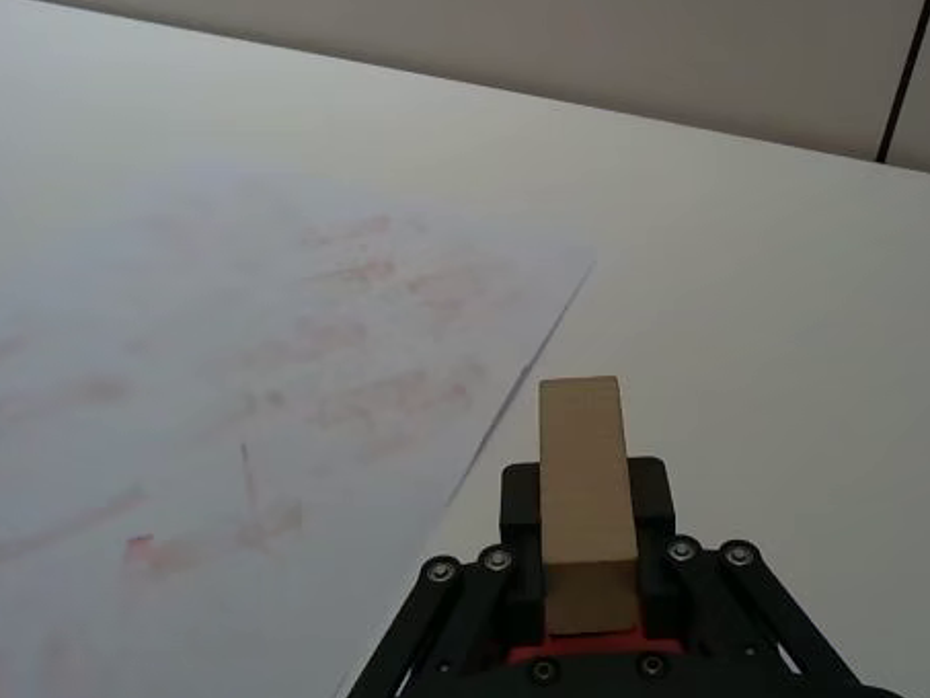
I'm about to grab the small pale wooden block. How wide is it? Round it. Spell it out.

Two centimetres.

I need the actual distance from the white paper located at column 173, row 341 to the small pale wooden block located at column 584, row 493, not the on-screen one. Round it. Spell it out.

Twenty centimetres.

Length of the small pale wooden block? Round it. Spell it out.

Five centimetres.

